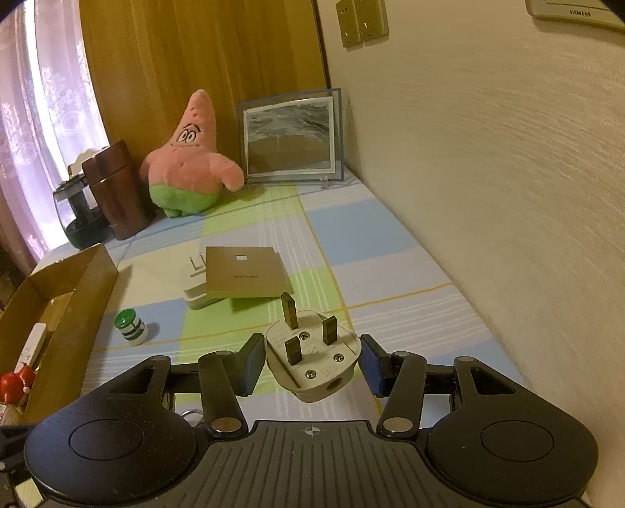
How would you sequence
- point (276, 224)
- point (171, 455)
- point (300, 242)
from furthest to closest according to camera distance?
1. point (276, 224)
2. point (300, 242)
3. point (171, 455)

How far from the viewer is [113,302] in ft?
1.173

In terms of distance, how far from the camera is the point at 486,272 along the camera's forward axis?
226 mm

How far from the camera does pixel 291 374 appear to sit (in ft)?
0.408

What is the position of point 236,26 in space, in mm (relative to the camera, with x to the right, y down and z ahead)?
(-150, -489, 420)

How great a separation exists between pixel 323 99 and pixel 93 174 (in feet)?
1.567

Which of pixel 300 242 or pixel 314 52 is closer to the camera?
pixel 300 242

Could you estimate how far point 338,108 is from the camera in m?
0.455

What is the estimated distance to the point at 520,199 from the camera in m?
0.160

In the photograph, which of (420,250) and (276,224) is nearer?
(420,250)

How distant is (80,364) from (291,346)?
0.307 m

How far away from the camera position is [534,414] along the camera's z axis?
50 millimetres

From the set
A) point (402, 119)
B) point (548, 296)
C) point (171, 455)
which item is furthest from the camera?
point (402, 119)

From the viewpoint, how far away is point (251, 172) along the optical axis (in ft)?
1.857

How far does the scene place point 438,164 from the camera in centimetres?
26.1

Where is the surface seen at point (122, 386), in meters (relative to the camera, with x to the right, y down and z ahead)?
(-0.054, 0.033, 0.067)

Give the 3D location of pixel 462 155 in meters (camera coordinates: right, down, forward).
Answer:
(0.131, -0.100, 0.216)

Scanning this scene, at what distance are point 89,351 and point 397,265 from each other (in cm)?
39.3

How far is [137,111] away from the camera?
1.561ft

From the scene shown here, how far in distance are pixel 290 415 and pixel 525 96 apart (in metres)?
0.278

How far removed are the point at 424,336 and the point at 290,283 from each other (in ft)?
0.513

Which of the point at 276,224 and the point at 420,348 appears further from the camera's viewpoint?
the point at 276,224

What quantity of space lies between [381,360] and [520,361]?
177 millimetres
